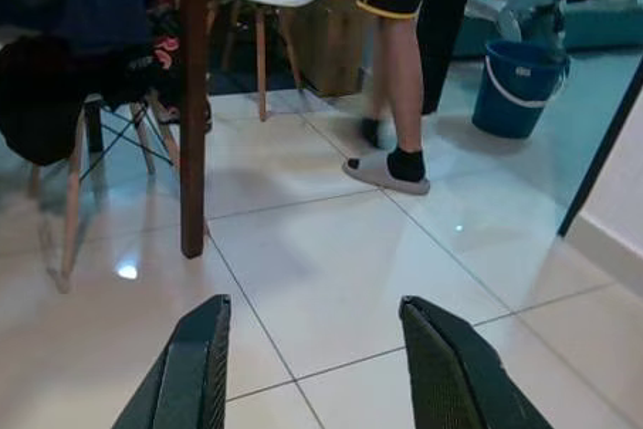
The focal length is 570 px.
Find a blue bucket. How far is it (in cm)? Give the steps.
Position in the image: (513, 90)
Endpoints: (481, 82), (551, 97)
Span in the image = √((551 − 481)² + (97 − 82)²) = 72 px
Real span ≈ 22.0 cm
Depth = focal length × real span / span in the image = 570 × 22.0 / 72 = 174.2 cm
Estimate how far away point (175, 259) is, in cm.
125.1
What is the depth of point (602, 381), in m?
1.04
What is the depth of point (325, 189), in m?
1.53
